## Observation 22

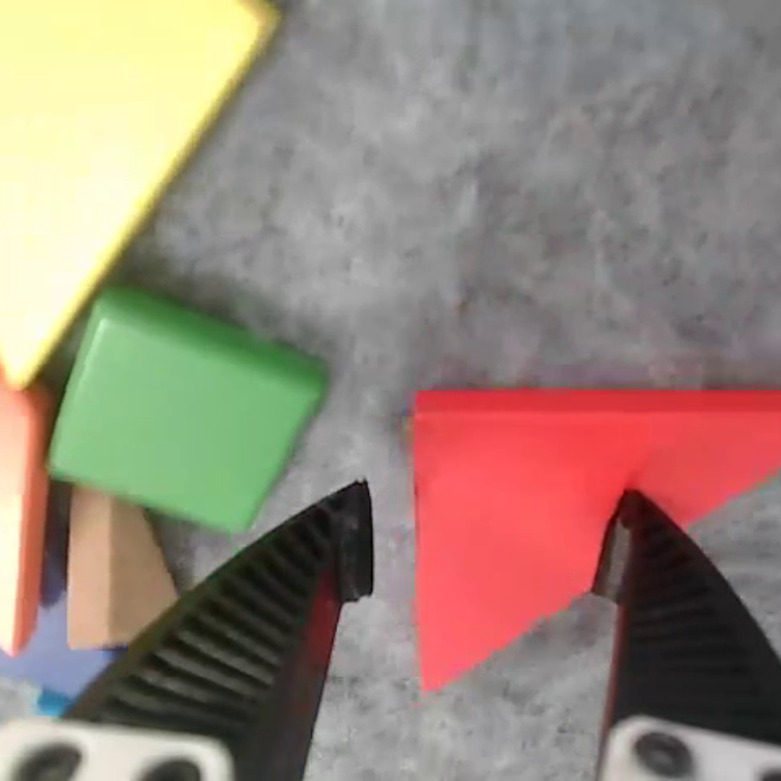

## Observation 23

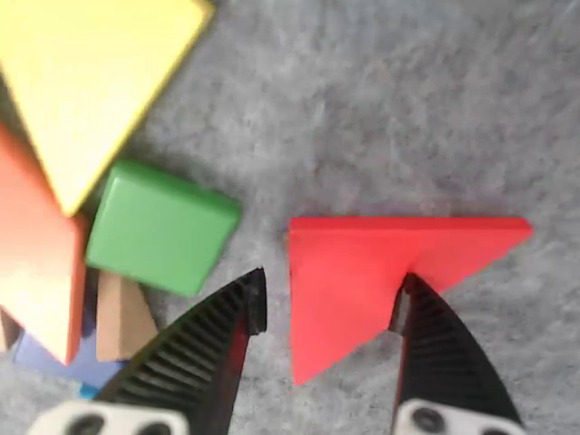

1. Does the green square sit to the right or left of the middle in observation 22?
Left
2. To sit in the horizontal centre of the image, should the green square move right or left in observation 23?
Right
